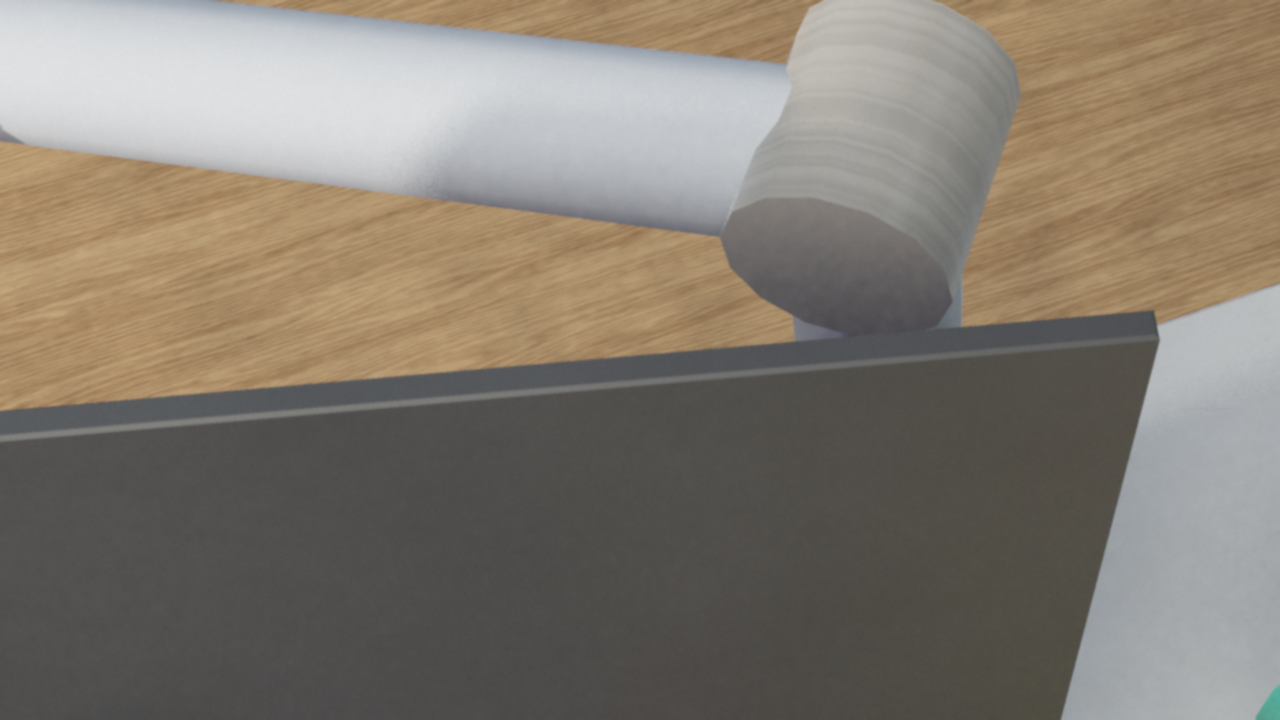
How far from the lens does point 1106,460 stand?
74.5 centimetres

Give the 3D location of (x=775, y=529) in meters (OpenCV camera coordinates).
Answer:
(0.034, 0.042, 0.761)

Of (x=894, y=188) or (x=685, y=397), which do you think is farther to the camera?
(x=894, y=188)

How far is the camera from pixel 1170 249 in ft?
7.268

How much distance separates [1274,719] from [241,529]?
43.7 centimetres

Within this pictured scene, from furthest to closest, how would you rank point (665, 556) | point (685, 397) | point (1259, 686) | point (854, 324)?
1. point (1259, 686)
2. point (854, 324)
3. point (665, 556)
4. point (685, 397)

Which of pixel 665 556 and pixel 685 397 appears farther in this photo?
pixel 665 556

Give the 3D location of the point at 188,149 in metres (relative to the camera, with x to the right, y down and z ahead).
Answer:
(-0.135, -0.063, 0.911)

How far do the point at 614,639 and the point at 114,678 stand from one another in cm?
13.1

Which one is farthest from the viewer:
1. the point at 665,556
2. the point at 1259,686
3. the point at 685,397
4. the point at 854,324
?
the point at 1259,686

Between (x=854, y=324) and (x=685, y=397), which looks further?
(x=854, y=324)

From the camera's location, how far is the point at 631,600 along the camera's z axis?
78.8 cm

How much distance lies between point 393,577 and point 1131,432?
0.186 metres

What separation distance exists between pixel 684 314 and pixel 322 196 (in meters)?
0.285

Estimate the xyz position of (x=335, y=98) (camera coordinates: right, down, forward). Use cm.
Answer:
(-8.8, -7.5, 88.3)

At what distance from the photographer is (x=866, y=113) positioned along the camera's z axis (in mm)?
822

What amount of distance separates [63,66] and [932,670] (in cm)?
31.5

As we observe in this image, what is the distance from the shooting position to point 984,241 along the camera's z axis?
2.221 m

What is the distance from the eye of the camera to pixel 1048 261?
87.08 inches

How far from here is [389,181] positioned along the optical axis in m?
0.891

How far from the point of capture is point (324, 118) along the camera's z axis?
0.885 meters

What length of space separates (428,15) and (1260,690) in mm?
1265

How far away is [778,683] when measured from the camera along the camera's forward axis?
0.843m
